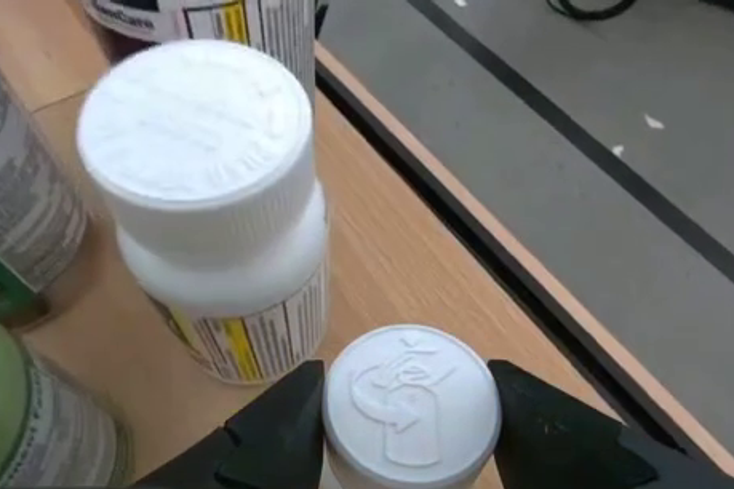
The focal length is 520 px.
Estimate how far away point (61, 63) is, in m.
0.289
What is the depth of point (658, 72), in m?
1.497
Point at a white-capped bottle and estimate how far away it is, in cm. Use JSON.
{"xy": [197, 112], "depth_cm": 9.6}
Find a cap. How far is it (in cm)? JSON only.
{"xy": [410, 392], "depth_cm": 9.5}
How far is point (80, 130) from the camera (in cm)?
9.4
